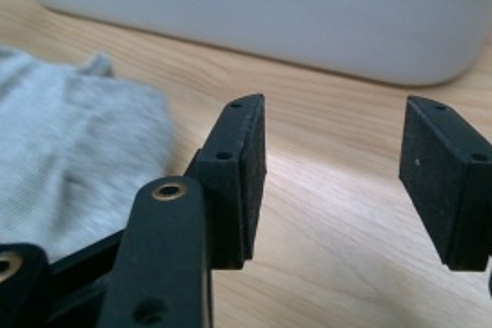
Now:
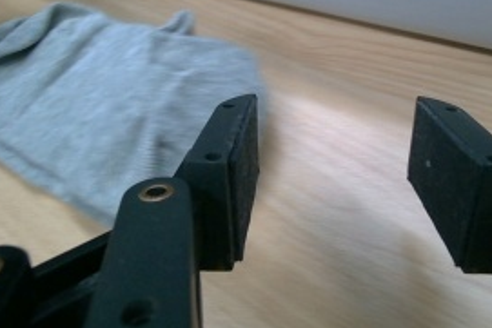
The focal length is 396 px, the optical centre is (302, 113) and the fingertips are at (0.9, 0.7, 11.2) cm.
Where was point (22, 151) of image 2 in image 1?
out of view
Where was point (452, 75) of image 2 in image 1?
[349, 105]
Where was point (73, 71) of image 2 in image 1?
out of view
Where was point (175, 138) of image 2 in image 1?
[83, 173]
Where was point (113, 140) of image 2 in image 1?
[25, 177]
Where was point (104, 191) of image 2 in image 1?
[12, 227]
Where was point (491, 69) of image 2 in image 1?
[382, 99]
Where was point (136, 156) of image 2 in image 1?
[45, 191]
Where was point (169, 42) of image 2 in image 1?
[82, 83]
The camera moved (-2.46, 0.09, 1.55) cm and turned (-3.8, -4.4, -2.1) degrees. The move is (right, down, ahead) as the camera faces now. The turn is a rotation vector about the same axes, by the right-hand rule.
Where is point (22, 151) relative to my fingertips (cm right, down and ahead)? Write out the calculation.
In image 1: out of view, so can't triangulate
Depth by eye ≈ 16.1 cm
Right of the camera = (x - centre x) × depth / focal length = (22 - 302) × 16.1 / 396 = -11.4 cm
Down from the camera = (y - centre y) × depth / focal length = (151 - 113) × 16.1 / 396 = 1.5 cm
Offset = (right, down, depth) - fingertips = (-11.4, 1.5, 16.1) - (0.9, 0.7, 11.2) = (-12.3, 0.8, 4.9) cm
Between the fingers? no
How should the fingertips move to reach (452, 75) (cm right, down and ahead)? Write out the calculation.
In image 1: (349, 105)
Lens distortion: small
Corrected for the turn = (349, 105) rotated by (3.8, 4.4, 2.1) degrees = (381, 81)
Disparity in x = 381 - 452 = -71 px
Pixels from centre = 381 - 302 = 79 px
Depth = (focal length × move right - pixels from centre × move ahead) / disparity = (396 × (-2.46) - 79 × 1.55) / (-71) = (-974.16 - 122.45) / (-71) = -1096.61 / (-71) = 15.4 cm
Right of the camera = (x - centre x) × depth / focal length = (452 - 302) × 15.4 / 396 = 5.8 cm
Down from the camera = (y - centre y) × depth / focal length = (75 - 113) × 15.4 / 396 = -1.5 cm
Offset = (right, down, depth) - fingertips = (5.8, -1.5, 15.4) - (0.9, 0.7, 11.2) = (4.9, -2.2, 4.2) cm
Between the fingers? no
